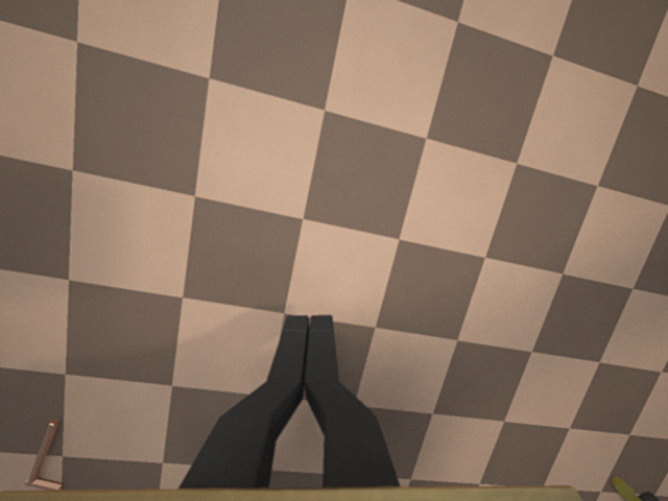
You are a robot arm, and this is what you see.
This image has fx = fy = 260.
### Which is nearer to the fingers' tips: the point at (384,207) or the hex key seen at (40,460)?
The point at (384,207).

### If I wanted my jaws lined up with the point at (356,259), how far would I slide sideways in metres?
Right: 0.019 meters.

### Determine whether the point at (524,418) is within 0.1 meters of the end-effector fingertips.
No.

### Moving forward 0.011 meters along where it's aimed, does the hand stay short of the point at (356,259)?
Yes.

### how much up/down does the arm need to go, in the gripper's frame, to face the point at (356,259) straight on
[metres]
Up: 0.014 meters.

